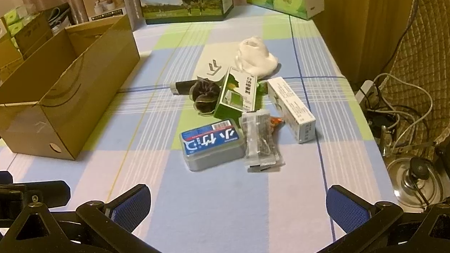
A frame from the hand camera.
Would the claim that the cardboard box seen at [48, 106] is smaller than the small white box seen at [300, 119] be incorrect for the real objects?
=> Yes.
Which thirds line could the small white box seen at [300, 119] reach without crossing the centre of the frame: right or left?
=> Right.
